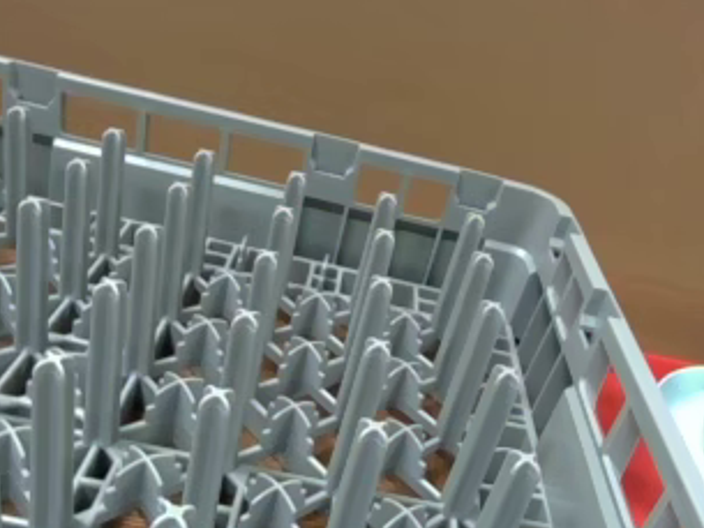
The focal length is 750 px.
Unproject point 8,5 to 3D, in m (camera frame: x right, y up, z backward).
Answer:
(-0.252, 0.189, -0.572)

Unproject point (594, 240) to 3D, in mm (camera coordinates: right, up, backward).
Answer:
(210, 20, -641)

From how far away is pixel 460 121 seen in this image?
23.52 inches

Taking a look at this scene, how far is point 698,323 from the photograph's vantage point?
1.967ft

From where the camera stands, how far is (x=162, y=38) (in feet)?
1.898

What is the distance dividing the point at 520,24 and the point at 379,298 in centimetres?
26.2

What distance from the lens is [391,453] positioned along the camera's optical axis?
1.126 ft

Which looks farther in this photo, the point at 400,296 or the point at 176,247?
the point at 400,296

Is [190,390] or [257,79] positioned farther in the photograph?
[257,79]

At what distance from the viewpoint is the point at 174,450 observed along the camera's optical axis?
1.065ft

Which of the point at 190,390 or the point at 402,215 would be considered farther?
the point at 402,215

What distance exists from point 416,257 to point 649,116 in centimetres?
23.6

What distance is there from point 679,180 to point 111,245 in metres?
0.447

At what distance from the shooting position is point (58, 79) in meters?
0.475

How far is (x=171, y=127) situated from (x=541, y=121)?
11.15 inches

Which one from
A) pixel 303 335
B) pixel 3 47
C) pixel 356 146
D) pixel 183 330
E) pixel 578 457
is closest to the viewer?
pixel 578 457

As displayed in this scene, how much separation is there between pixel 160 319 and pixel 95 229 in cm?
9.0

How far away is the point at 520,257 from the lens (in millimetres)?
490

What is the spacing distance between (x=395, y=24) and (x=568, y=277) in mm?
253

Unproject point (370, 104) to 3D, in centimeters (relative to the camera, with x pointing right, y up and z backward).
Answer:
(1.5, 12.4, -59.5)

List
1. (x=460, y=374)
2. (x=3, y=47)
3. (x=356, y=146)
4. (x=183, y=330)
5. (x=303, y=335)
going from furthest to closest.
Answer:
1. (x=3, y=47)
2. (x=356, y=146)
3. (x=303, y=335)
4. (x=183, y=330)
5. (x=460, y=374)

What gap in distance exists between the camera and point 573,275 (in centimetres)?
40.4

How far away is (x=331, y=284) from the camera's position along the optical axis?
1.608ft
